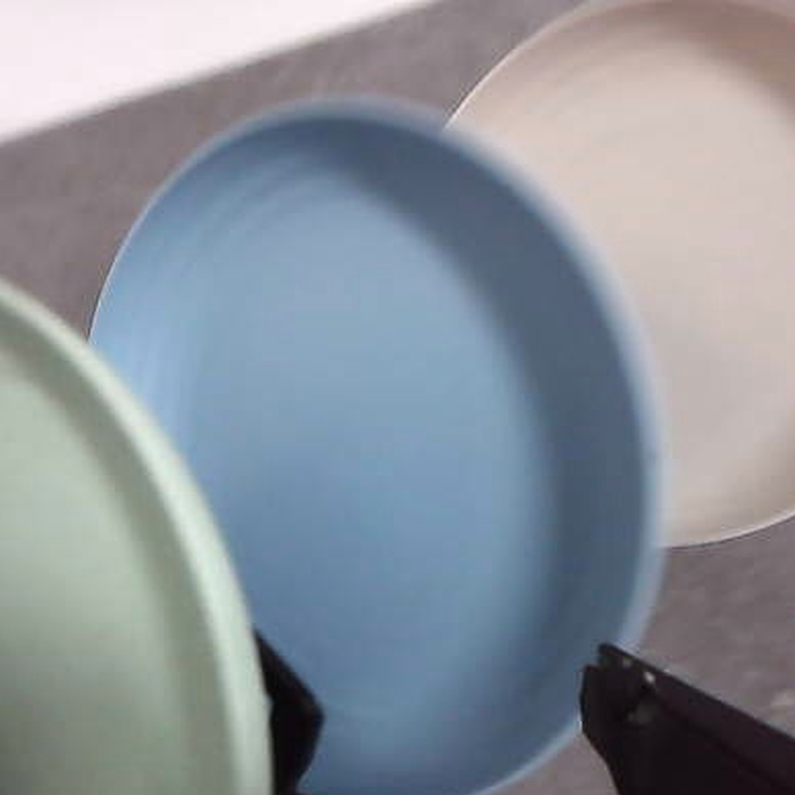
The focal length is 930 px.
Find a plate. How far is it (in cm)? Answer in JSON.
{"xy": [378, 349], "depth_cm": 27.9}
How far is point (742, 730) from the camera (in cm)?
10.4
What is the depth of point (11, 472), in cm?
23.0
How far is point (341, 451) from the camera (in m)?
0.29
